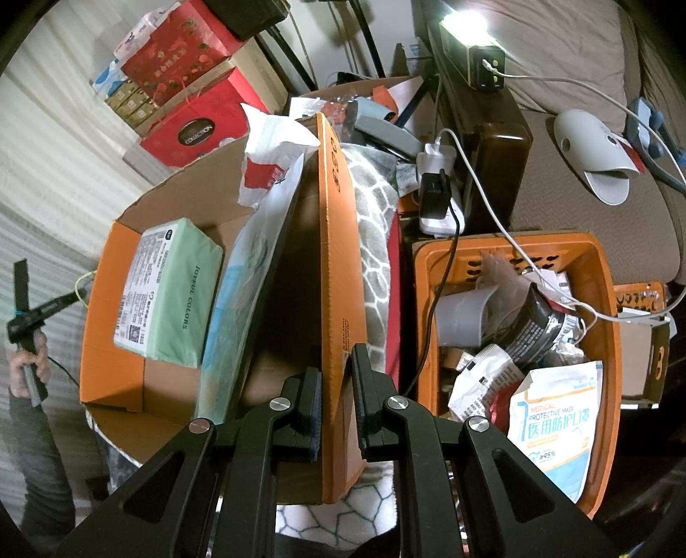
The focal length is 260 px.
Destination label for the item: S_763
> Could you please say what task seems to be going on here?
Sorting or packing household items
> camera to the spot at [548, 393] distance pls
It's 6.7 in away.
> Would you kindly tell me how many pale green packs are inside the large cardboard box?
One
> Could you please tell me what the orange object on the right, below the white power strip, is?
A plastic basket
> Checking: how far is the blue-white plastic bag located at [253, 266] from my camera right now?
The depth is 5.7 in.
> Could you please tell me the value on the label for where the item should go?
S_763
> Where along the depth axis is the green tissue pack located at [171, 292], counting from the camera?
It's about 7.5 in away.
